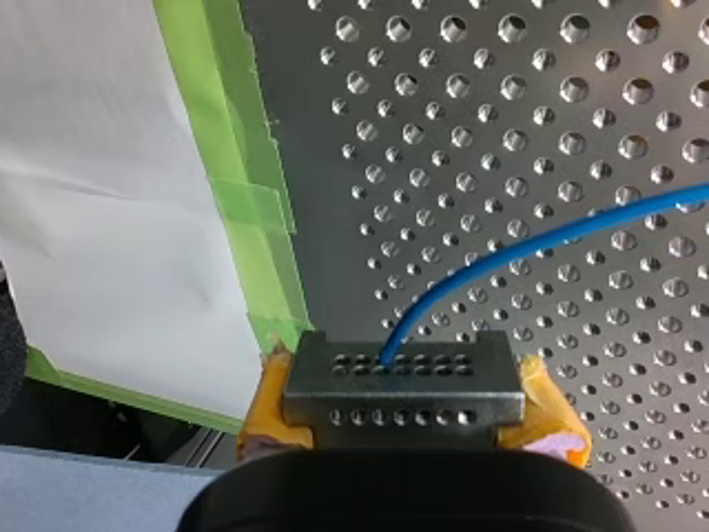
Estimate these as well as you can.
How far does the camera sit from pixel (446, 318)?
about 32.2 cm
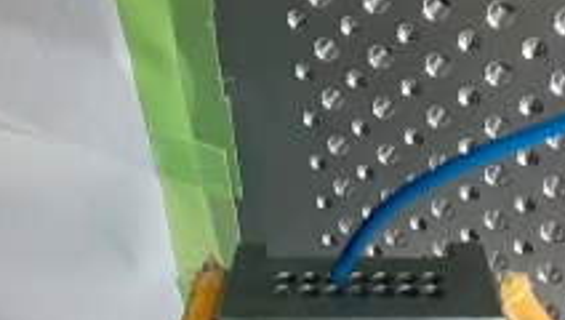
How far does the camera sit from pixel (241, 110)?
about 31.1 cm
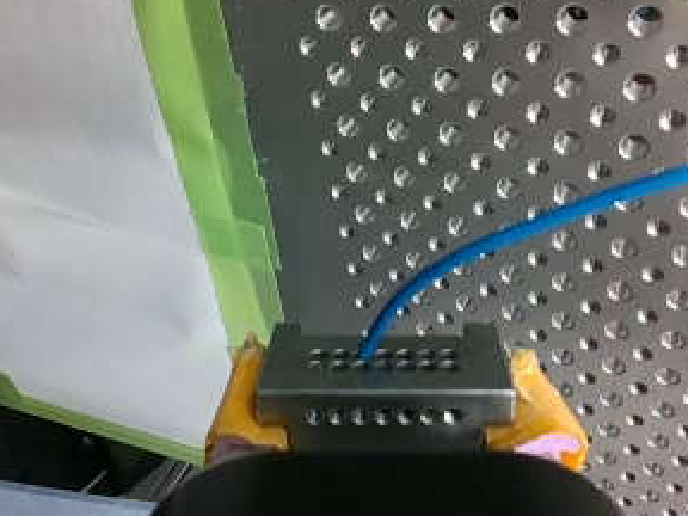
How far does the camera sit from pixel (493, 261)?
about 27.9 cm
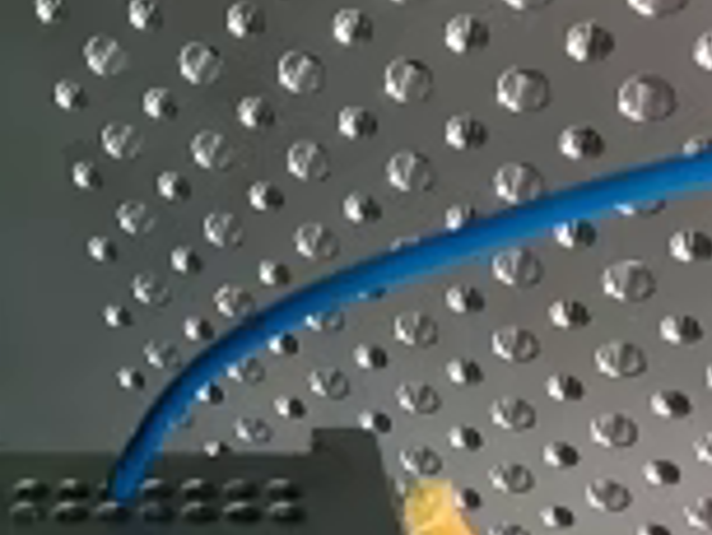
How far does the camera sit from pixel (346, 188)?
about 27.8 cm
